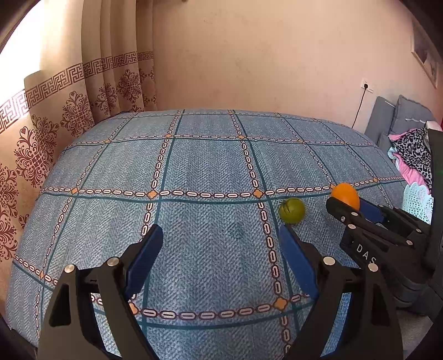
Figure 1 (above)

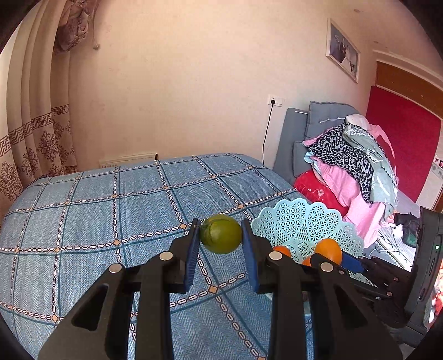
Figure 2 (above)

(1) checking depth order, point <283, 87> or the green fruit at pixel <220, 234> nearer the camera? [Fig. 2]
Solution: the green fruit at pixel <220, 234>
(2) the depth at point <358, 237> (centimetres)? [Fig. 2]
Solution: approx. 22 centimeters
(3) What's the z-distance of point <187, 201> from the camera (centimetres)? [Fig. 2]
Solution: approx. 35 centimeters
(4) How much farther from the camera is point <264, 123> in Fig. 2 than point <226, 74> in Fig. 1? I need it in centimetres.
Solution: 52 centimeters
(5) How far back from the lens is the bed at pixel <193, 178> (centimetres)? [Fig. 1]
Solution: approx. 21 centimeters
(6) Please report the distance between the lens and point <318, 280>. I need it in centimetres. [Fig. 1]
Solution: approx. 6 centimeters
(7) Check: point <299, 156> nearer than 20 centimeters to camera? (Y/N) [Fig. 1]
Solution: N
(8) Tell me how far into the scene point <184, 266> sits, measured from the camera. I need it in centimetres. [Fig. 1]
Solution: approx. 14 centimeters
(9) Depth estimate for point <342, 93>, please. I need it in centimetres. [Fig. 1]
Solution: approx. 88 centimeters
